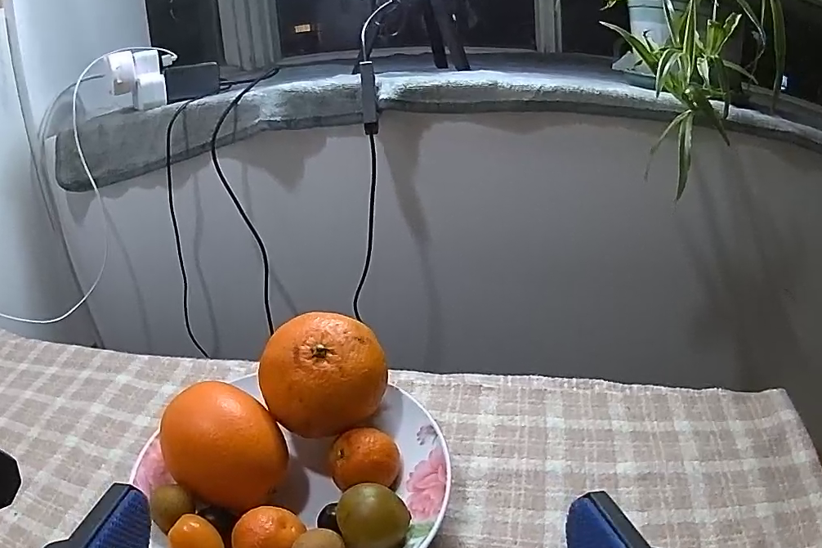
From where this photo was taken, how far away is the large orange at (321, 366), in cm? Roughly is fine.
=> Roughly 26 cm from the viewpoint.
Can I get the width of the large orange at (321, 366), in cm? Roughly is fine.
=> About 7 cm, judging by the image.
